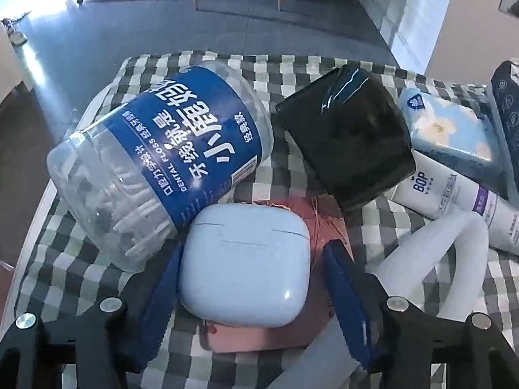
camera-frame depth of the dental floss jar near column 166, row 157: 11 cm
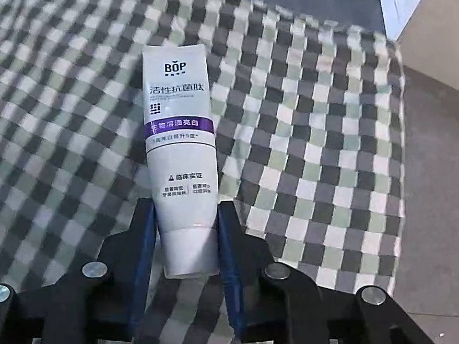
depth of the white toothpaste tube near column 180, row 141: 12 cm
